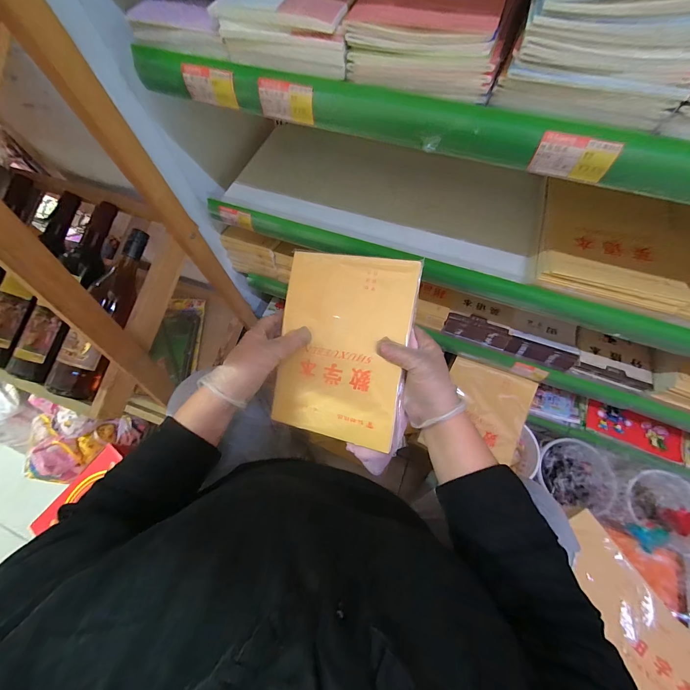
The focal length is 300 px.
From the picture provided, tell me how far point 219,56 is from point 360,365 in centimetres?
39.6

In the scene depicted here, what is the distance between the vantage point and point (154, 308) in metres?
0.541

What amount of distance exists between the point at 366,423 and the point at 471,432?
128mm

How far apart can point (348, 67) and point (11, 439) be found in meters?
1.258

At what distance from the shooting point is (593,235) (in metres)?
0.470

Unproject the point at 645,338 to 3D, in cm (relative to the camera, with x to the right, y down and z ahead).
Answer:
(56.0, -1.2, 56.5)

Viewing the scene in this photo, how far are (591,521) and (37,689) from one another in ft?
2.474

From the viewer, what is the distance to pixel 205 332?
0.859 metres

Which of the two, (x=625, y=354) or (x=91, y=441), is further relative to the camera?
(x=91, y=441)

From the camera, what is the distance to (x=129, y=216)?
1.933 ft

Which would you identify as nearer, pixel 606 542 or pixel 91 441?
pixel 606 542

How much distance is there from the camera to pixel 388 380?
1.282 feet

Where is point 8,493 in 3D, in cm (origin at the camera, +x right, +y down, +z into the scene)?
(-104.0, 45.9, 93.6)

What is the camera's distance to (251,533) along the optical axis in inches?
9.12

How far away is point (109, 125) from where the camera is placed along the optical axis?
0.369 m

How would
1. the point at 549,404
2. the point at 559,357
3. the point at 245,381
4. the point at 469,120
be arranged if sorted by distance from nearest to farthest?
1. the point at 469,120
2. the point at 245,381
3. the point at 559,357
4. the point at 549,404

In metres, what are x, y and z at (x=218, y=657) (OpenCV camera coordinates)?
(-0.070, 0.174, 0.168)

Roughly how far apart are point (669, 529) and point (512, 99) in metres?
0.955

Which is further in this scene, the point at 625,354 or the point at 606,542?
the point at 625,354

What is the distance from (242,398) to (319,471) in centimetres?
13.6

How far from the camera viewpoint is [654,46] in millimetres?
232

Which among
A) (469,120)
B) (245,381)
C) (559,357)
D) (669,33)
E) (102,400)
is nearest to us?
(669,33)

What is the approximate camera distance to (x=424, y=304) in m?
0.662
